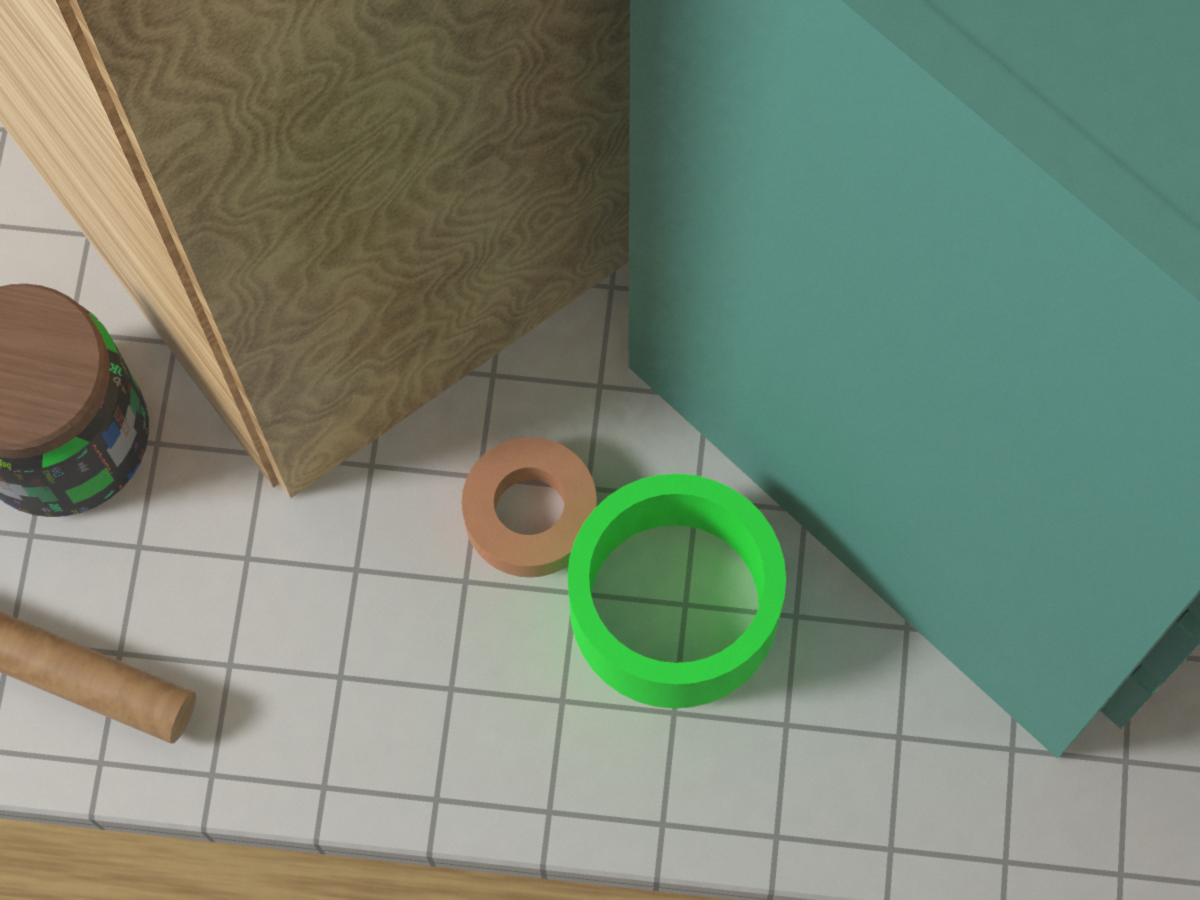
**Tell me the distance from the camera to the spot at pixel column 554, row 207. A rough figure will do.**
Its depth is about 41 in.

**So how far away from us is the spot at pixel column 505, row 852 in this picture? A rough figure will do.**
Roughly 42 in from the viewpoint.

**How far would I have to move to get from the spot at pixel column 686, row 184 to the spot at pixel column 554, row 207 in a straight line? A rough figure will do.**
About 6 in apart.

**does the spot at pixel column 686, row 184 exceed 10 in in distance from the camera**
Yes

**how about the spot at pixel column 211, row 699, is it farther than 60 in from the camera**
No

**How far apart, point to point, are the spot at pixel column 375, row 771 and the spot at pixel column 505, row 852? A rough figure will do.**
Around 3 in, point to point.

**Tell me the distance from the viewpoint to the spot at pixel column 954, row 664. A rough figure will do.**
Its depth is about 43 in.

